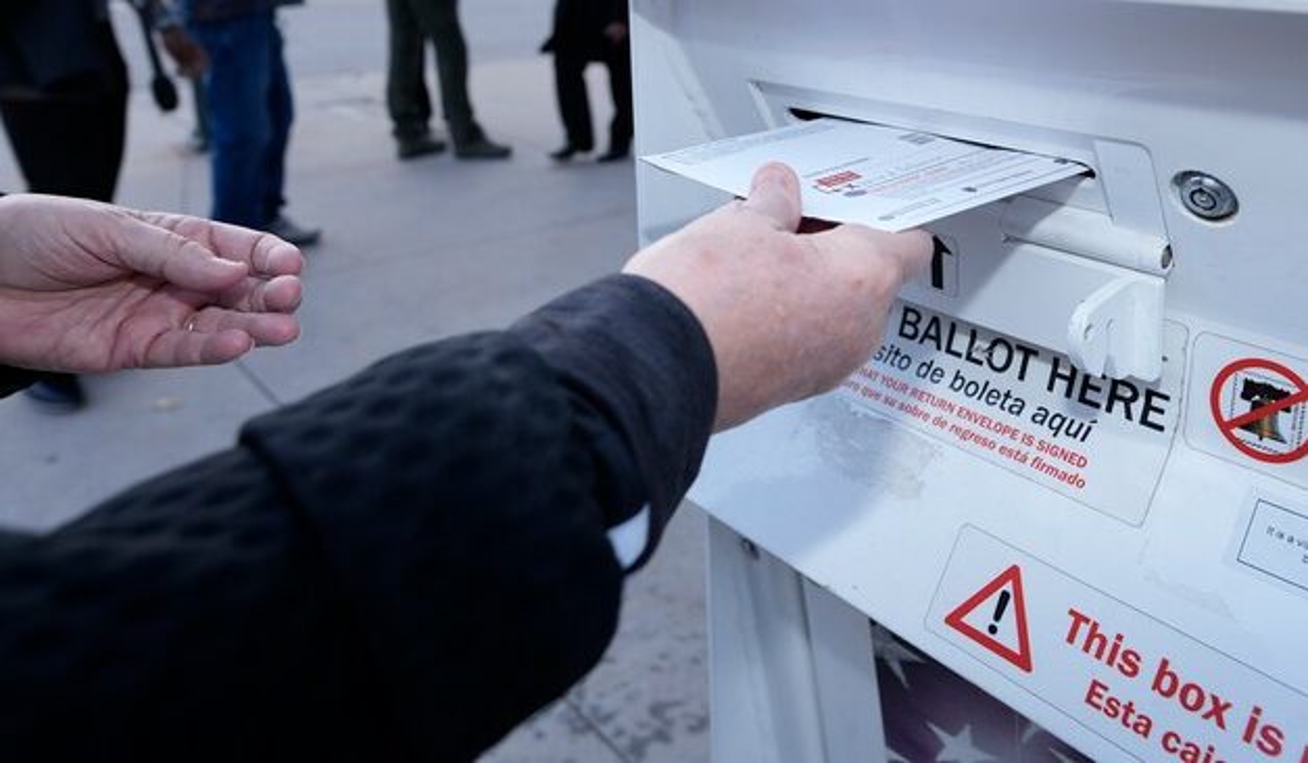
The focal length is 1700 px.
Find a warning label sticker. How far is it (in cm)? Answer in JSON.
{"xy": [1027, 407], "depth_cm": 84.2}
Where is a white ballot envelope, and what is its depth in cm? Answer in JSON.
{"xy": [873, 169], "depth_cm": 78.4}
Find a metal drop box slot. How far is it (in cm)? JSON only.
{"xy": [1042, 242], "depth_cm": 80.1}
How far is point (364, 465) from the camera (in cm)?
58.4
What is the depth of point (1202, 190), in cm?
72.8
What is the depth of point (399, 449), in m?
0.592
